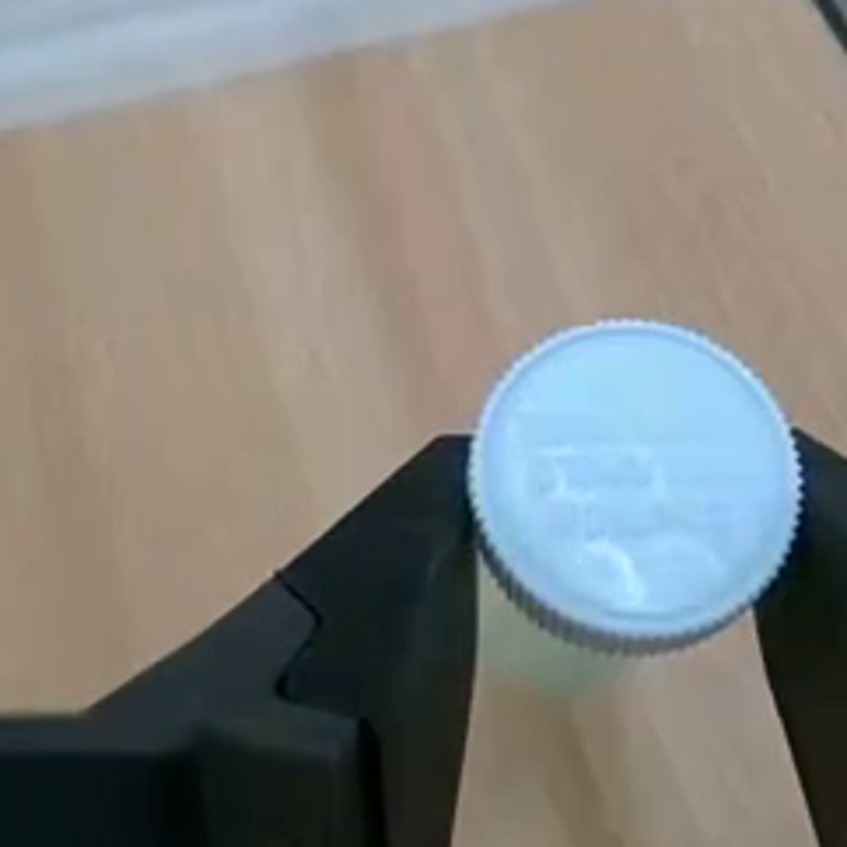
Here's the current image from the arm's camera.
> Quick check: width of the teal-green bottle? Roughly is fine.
25 mm
